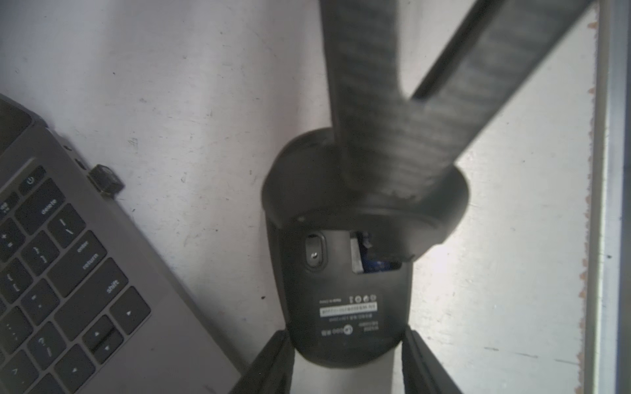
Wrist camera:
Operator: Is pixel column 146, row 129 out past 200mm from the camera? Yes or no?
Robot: no
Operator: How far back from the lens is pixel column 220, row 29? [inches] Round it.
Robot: ~5in
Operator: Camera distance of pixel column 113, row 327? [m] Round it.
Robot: ~0.11m
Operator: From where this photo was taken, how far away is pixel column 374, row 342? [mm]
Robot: ~85mm
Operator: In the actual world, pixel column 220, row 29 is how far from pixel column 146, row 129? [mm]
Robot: ~71mm
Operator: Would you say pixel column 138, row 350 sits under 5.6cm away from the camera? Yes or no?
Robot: no
